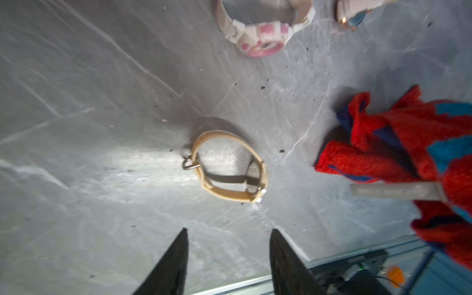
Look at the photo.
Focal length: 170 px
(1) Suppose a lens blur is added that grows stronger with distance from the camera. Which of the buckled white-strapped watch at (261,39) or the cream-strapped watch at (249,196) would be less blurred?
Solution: The buckled white-strapped watch
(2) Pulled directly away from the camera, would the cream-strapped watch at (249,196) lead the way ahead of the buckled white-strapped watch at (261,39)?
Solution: Yes
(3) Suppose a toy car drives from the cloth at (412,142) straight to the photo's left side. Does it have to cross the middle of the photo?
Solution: Yes
